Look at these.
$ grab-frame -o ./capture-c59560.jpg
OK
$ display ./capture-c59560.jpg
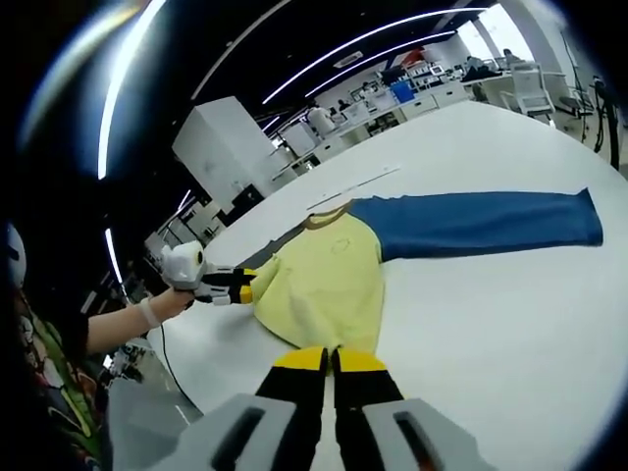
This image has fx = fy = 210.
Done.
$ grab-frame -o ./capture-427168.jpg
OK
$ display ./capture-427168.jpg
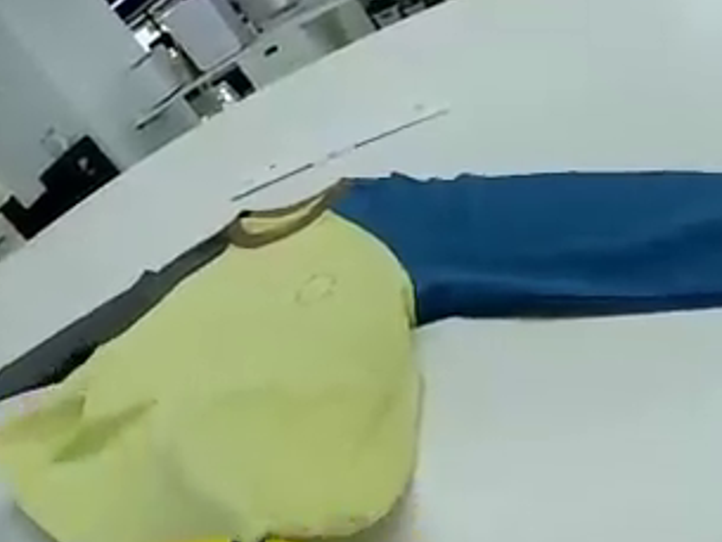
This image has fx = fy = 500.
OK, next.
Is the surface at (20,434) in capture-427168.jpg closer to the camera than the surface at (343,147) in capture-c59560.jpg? yes
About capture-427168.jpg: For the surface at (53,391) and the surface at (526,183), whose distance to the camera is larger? the surface at (53,391)
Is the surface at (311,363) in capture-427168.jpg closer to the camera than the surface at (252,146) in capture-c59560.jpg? yes
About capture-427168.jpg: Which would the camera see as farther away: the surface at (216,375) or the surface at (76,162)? the surface at (76,162)
